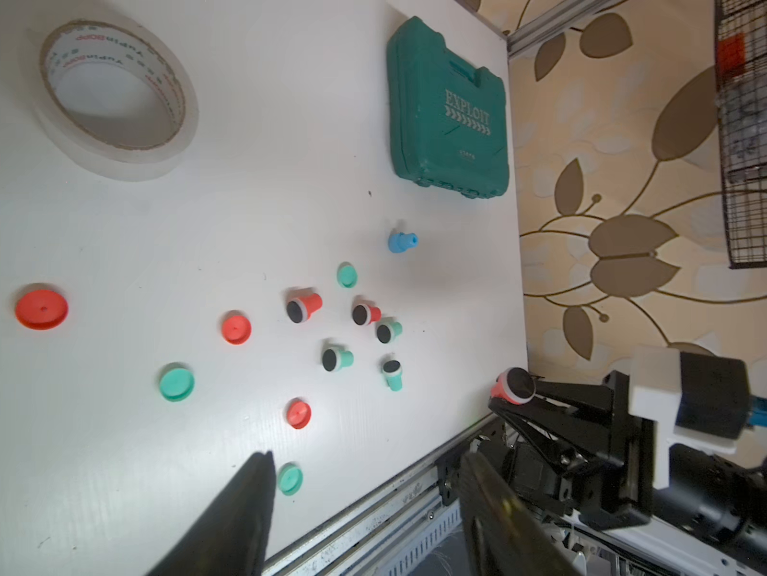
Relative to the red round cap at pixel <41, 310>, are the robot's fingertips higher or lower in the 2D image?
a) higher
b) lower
b
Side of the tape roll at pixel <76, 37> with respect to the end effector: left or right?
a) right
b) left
b
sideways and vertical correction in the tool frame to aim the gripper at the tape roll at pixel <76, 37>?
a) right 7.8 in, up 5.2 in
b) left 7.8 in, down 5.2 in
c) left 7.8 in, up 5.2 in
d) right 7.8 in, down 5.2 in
c
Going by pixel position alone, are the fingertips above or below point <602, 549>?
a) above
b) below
a
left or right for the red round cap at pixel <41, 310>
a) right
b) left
b
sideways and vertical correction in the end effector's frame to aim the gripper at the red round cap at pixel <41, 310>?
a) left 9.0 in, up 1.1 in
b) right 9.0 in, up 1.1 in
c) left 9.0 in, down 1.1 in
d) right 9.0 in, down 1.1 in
c
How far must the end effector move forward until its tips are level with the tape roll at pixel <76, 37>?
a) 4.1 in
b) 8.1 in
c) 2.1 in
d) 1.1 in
b
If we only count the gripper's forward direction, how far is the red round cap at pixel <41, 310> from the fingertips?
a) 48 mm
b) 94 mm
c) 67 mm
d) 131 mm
d
